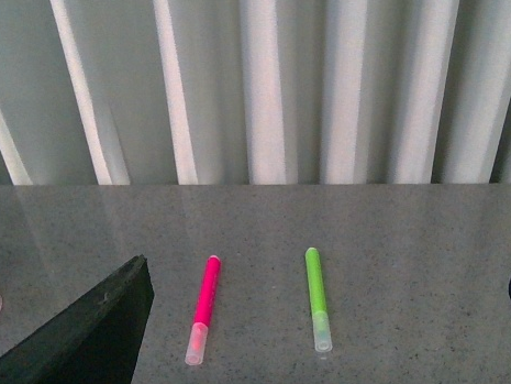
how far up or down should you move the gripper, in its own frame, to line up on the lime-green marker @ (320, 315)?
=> 265mm down
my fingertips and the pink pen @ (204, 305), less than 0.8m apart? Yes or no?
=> yes
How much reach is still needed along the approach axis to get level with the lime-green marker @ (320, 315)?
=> 224mm
